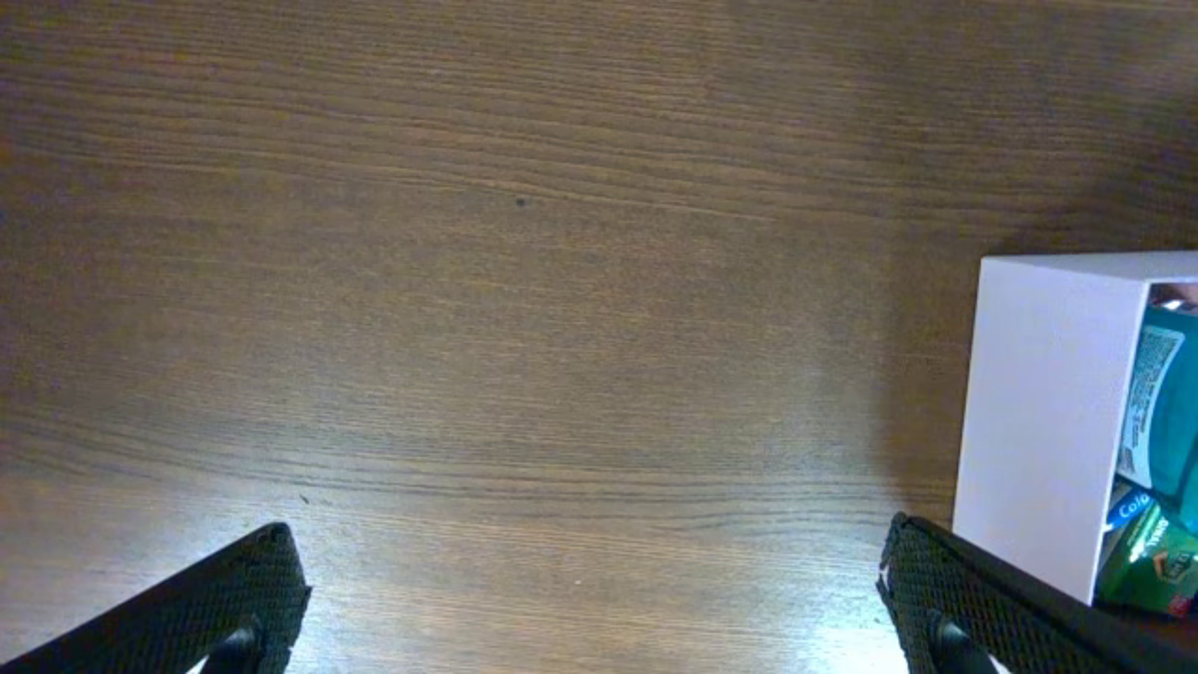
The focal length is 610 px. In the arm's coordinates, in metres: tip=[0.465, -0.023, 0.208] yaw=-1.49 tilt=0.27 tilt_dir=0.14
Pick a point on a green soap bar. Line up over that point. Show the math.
Green soap bar: pixel (1150, 570)
Where the gripper would land: (607, 325)
Offset right in the image: about 0.272 m
Offset up in the image: about -0.115 m
Image right, in the arm's axes = (cos(yaw), sin(yaw)) = (cos(-1.49), sin(-1.49)) = (0.081, -0.997)
Image up, in the arm's axes = (-sin(yaw), cos(yaw)) = (0.997, 0.081)
Move = offset right * image right + offset up * image up = 0.272 * (0.081, -0.997) + (-0.115) * (0.997, 0.081) = (-0.093, -0.280) m
New position = tip + move = (0.465, -0.023) + (-0.093, -0.280) = (0.372, -0.303) m
Length of the move = sqrt((-0.093)^2 + (-0.280)^2) = 0.295 m
Lined up before moving (within 0.02 m)? 0.295 >= 0.02, so no
